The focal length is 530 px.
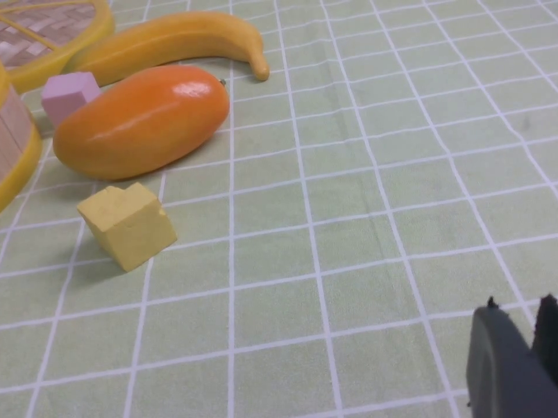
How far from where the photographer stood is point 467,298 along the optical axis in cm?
25.6

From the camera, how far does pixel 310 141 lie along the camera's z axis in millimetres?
376

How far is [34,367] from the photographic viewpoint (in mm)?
275

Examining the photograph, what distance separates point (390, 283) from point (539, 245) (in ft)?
0.27

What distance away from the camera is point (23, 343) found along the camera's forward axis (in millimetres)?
288

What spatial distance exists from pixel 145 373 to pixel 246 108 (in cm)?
23.3

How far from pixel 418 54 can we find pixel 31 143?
31.4 centimetres

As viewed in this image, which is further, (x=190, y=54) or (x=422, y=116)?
(x=190, y=54)

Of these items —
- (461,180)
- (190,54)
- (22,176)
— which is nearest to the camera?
(461,180)

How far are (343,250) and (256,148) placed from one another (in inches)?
4.79

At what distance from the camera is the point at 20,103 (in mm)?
417

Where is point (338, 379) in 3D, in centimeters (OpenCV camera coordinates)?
(2.7, 7.8, 23.8)

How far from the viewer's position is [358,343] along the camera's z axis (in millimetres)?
249

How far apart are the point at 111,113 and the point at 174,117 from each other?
0.130 feet

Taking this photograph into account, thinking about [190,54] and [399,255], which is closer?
[399,255]

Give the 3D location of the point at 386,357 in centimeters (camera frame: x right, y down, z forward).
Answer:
(5.0, 6.9, 24.1)

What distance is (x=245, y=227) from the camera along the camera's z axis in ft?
1.06

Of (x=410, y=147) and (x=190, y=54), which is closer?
(x=410, y=147)

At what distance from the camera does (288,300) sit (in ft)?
0.91

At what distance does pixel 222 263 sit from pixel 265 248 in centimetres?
2.6

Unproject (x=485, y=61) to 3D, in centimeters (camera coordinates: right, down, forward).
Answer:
(16.4, -11.8, 41.3)

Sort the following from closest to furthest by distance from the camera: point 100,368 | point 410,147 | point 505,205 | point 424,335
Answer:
point 424,335 → point 100,368 → point 505,205 → point 410,147

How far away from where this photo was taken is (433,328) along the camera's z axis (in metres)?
0.25
